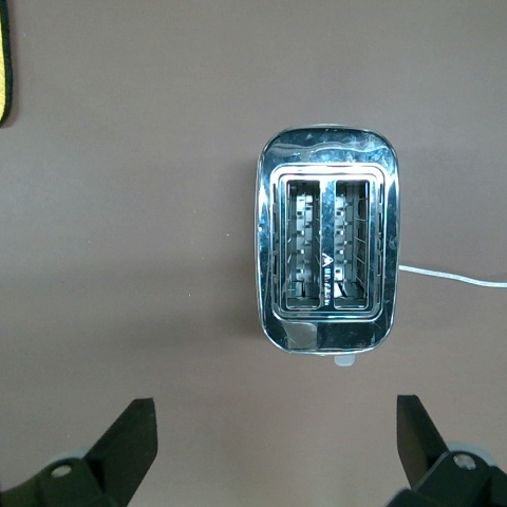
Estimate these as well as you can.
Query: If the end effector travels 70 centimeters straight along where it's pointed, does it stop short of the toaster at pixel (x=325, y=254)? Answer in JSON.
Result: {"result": false}
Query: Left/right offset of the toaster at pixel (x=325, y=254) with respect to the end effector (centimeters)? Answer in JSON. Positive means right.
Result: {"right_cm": 3.7}
